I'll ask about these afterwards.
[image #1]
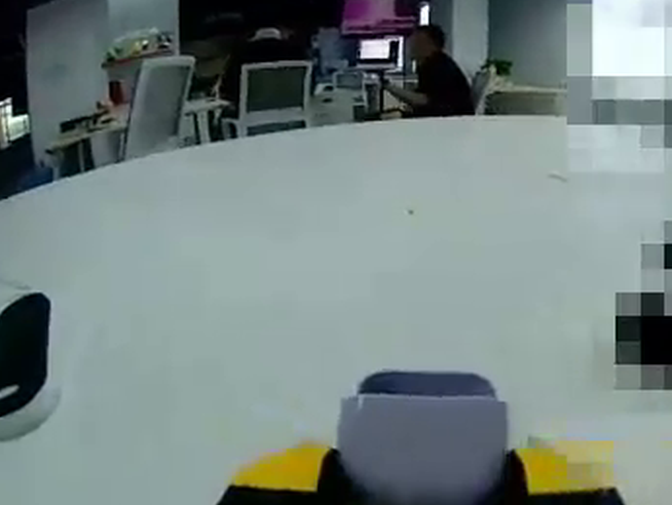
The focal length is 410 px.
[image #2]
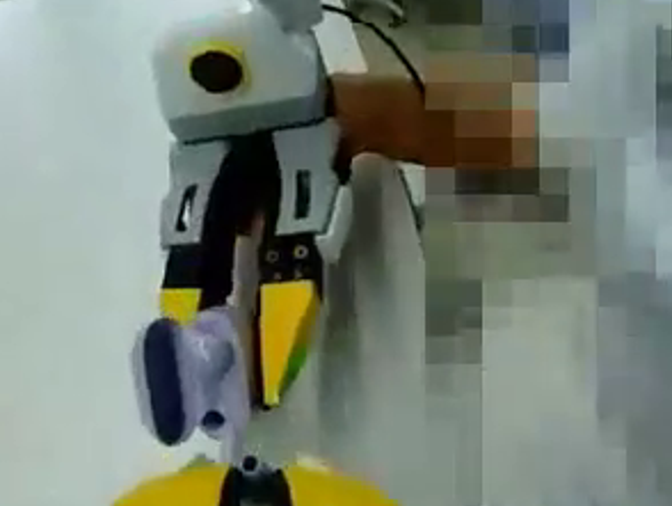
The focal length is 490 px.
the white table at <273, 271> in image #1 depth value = 0.26 metres.
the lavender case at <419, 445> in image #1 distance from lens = 0.10 metres.
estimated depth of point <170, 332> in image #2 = 0.16 metres.
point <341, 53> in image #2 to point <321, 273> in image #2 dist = 0.36 metres.
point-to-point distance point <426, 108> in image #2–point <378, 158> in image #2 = 0.07 metres.
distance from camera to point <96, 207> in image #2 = 0.32 metres.
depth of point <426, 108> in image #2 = 0.32 metres.
